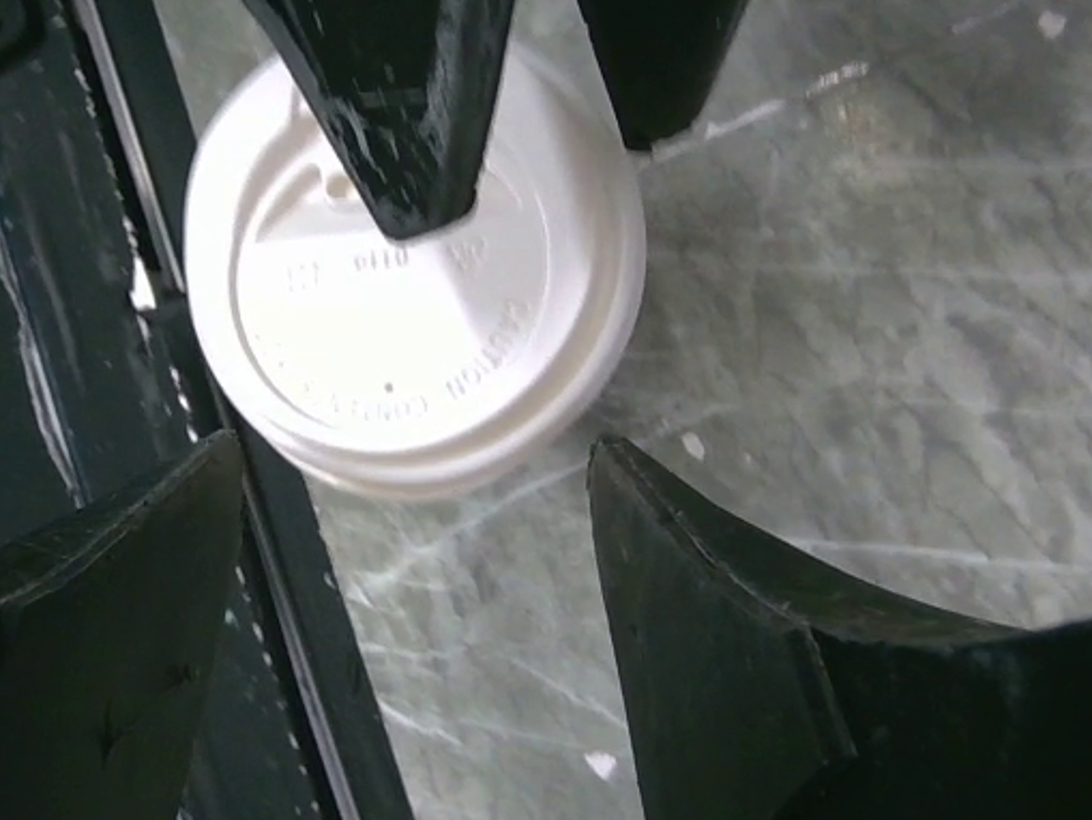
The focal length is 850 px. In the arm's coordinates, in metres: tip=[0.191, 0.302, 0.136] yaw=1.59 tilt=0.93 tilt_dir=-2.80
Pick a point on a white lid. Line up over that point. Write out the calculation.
White lid: pixel (412, 368)
Spot straight below the gripper: (415, 451)
Offset right in the image ≈ 0.001 m
Offset up in the image ≈ 0.015 m
Image right, in the arm's axes = (cos(yaw), sin(yaw)) = (cos(1.59), sin(1.59)) = (-0.019, 1.000)
Image up, in the arm's axes = (-sin(yaw), cos(yaw)) = (-1.000, -0.019)
Move = offset right · image right + offset up · image up = 0.001 · (-0.019, 1.000) + 0.015 · (-1.000, -0.019) = (-0.015, 0.001) m
Goal = tip + move = (0.191, 0.302) + (-0.015, 0.001) = (0.176, 0.303) m
Distance to move = √((-0.015)² + 0.001²) = 0.015 m
Already lined up (within 0.02 m)? 0.015 < 0.02, so yes
